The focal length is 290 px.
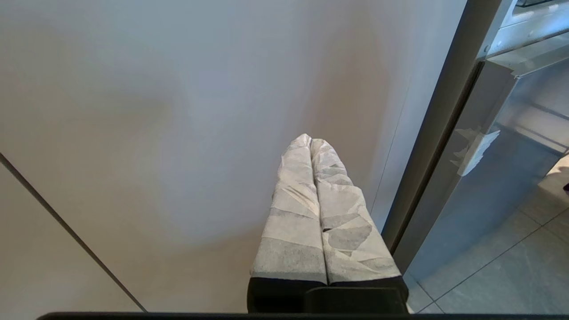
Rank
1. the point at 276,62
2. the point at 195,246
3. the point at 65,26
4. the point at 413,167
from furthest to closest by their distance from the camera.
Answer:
1. the point at 413,167
2. the point at 195,246
3. the point at 276,62
4. the point at 65,26

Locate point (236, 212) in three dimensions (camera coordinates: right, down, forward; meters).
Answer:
(-0.064, 0.067, 0.403)

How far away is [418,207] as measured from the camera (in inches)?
25.87

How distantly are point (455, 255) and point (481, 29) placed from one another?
33.85 inches

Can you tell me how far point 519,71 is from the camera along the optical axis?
39.1 cm

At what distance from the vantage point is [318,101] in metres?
0.350

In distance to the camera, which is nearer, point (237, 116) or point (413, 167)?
point (237, 116)

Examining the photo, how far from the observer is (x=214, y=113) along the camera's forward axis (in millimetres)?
292

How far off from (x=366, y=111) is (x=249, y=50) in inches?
8.17

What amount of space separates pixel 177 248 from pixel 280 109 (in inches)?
9.14

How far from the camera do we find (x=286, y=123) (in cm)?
34.7

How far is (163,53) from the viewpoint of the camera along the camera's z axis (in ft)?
0.772

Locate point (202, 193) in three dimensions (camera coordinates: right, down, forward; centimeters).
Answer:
(-9.6, 3.5, 35.0)

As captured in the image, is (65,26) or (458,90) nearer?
(65,26)

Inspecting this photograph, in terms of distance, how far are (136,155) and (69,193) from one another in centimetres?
6.8

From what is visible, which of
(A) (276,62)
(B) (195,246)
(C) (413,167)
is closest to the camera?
(A) (276,62)

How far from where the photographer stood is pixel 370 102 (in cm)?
40.1

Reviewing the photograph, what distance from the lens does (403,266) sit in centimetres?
77.9

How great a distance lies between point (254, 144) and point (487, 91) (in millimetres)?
365

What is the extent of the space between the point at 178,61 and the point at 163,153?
94 millimetres

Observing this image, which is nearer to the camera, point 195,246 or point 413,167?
point 195,246

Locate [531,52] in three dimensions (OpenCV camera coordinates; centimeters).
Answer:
(38.5, -17.3, 44.2)

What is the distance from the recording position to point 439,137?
53.1 cm
